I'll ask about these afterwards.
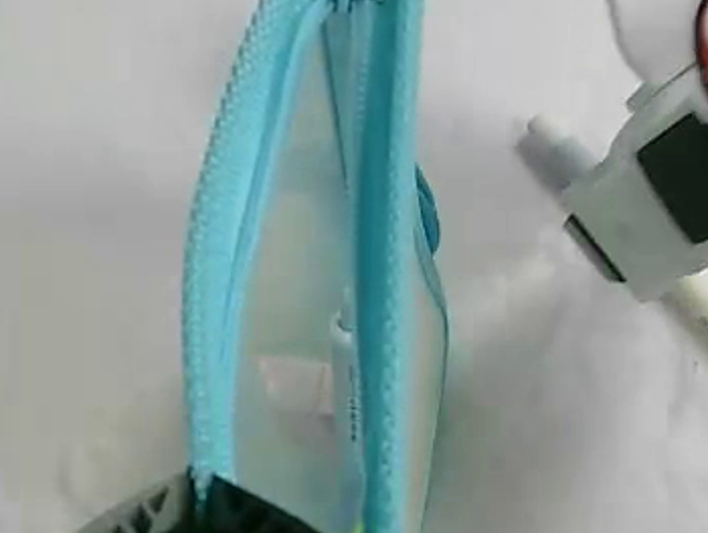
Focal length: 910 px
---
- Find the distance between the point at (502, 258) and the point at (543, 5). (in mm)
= 115
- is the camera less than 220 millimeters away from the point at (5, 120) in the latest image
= No
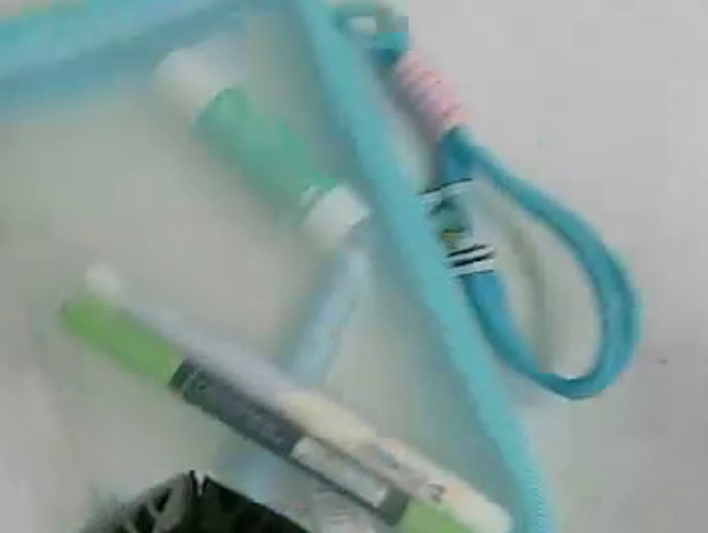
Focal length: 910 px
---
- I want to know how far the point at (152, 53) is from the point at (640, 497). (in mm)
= 203
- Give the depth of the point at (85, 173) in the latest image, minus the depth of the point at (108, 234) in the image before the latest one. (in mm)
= -64
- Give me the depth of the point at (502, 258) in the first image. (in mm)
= 355
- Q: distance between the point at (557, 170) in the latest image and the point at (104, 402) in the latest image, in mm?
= 160
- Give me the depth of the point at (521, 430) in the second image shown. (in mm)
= 276
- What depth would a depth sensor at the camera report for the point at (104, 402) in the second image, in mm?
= 282
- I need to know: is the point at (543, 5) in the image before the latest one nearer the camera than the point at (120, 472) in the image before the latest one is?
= No
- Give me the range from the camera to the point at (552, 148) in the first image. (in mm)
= 379
